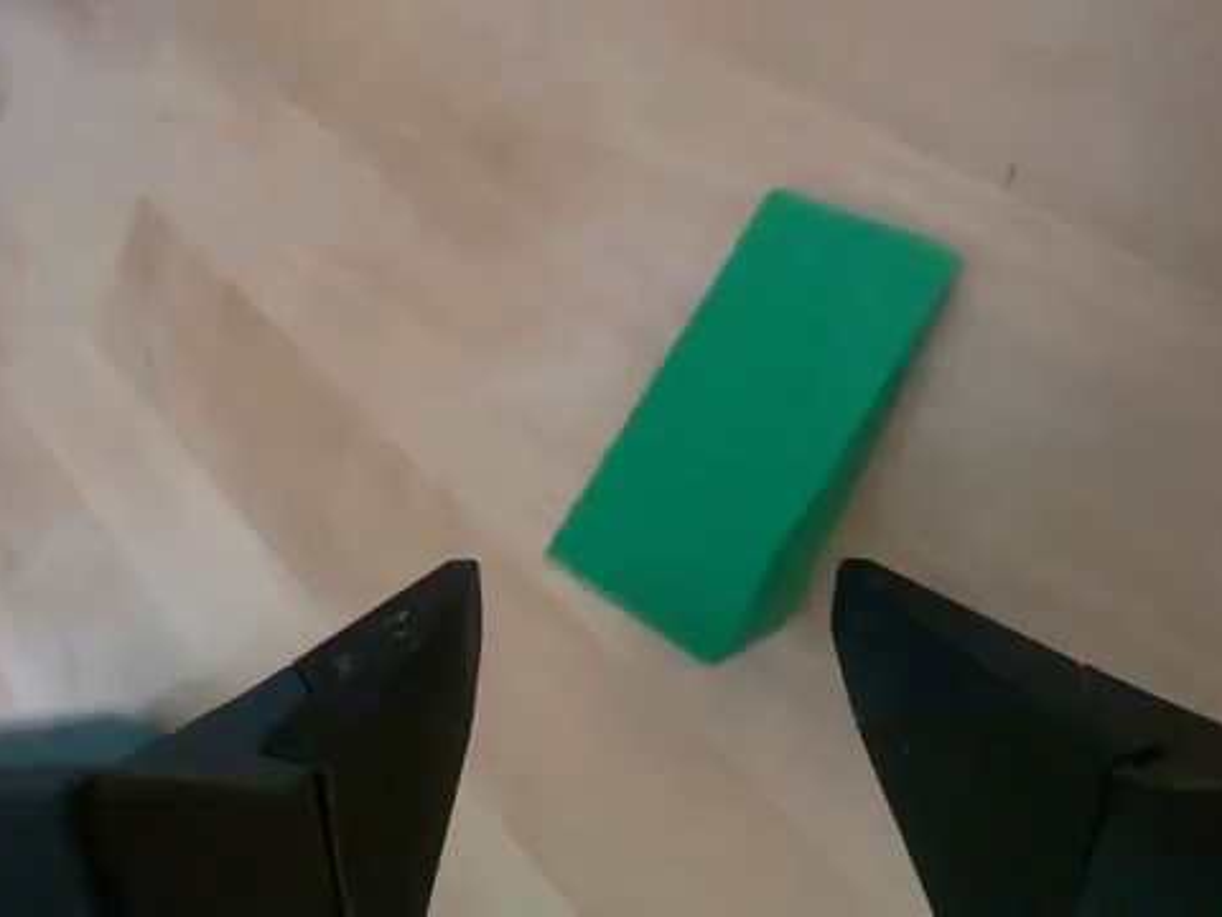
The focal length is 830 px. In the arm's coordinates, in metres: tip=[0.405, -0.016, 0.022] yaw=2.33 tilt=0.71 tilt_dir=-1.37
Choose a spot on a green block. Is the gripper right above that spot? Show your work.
Green block: at (762, 454)
Going straight down, the gripper lands at: (666, 610)
Gap right in the image ≈ 0.010 m
Gap up in the image ≈ 0.021 m
Image right, in the arm's axes = (cos(yaw), sin(yaw)) = (cos(2.33), sin(2.33)) = (-0.688, 0.725)
Image up, in the arm's axes = (-sin(yaw), cos(yaw)) = (-0.725, -0.688)
Move = gap right × image right + gap up × image up = 0.010 × (-0.688, 0.725) + 0.021 × (-0.725, -0.688) = (-0.022, -0.007) m
New position = tip + move = (0.405, -0.016) + (-0.022, -0.007) = (0.383, -0.023) m
Distance to move = √((-0.022)² + (-0.007)²) = 0.023 m
Lined up (within 0.02 m)? 0.023 ≥ 0.02, so no
